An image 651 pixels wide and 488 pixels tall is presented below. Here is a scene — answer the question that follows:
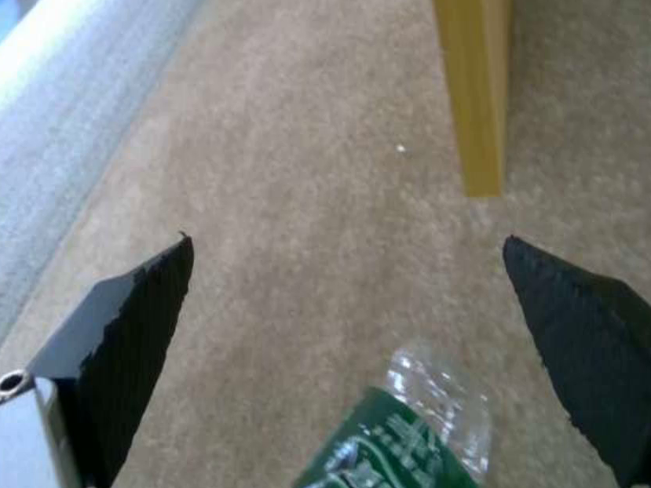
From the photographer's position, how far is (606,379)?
82mm

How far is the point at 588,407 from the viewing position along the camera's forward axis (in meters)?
0.088

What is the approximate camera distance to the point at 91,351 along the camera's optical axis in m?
0.078

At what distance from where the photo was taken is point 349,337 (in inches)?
10.67

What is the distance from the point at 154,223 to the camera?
45.2cm

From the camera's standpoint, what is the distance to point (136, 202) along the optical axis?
0.490 m

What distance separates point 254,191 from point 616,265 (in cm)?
30.1

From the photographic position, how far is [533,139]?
0.270 m

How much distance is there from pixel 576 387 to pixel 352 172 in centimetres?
26.5

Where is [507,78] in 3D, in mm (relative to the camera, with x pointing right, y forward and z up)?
(144, 304, 98)

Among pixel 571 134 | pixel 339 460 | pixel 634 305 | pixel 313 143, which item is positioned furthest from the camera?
pixel 313 143

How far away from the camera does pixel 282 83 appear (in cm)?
45.7

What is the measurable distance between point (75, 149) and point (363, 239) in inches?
23.88

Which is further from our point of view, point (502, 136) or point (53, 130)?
point (53, 130)

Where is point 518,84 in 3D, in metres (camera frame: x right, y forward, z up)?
(0.150, 0.299, 0.093)

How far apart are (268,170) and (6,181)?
0.674m

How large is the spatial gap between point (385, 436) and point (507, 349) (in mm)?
96

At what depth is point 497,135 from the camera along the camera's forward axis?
250 millimetres

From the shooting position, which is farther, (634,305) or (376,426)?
(376,426)

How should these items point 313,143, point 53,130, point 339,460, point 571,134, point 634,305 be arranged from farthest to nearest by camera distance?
point 53,130
point 313,143
point 571,134
point 339,460
point 634,305

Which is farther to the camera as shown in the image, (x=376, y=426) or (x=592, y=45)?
(x=592, y=45)

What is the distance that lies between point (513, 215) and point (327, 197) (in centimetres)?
15.3

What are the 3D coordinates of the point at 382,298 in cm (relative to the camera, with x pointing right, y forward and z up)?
(4.1, 27.3, -2.9)
